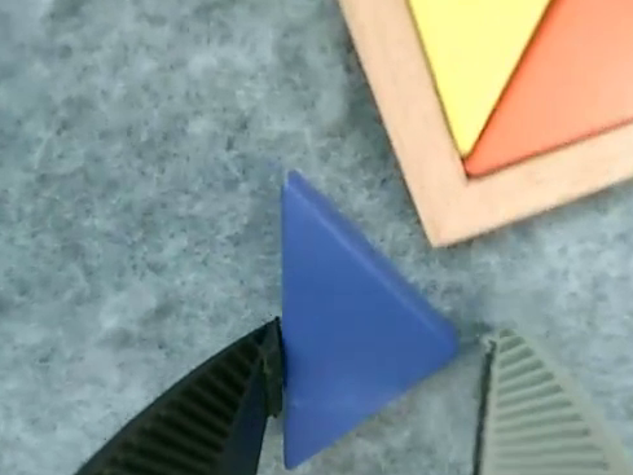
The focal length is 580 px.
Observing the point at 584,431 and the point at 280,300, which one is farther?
the point at 280,300

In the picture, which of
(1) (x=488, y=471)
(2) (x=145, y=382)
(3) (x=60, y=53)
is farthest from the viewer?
(2) (x=145, y=382)

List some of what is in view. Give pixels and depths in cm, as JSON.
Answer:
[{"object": "blue triangle", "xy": [346, 319], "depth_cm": 11.4}]

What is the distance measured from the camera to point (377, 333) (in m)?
0.114

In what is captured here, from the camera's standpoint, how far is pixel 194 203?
0.368 ft

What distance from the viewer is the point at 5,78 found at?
10.4 cm

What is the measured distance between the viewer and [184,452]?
90mm

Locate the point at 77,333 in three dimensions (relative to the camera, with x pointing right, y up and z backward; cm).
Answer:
(-5.0, -2.0, -12.3)

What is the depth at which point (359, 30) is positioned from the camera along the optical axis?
95 mm

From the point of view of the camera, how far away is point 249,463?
0.106 m

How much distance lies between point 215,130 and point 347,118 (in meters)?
0.024

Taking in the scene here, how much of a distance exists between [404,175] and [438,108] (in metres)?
0.012

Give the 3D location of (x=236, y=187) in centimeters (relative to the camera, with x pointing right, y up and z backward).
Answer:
(-1.5, 1.0, -11.1)

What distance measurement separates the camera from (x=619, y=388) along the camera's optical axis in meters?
0.126

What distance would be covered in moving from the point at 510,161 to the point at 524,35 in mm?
20

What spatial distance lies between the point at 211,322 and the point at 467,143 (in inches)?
2.45

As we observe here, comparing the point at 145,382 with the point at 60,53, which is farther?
the point at 145,382

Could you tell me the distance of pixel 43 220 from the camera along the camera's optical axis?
0.373 ft
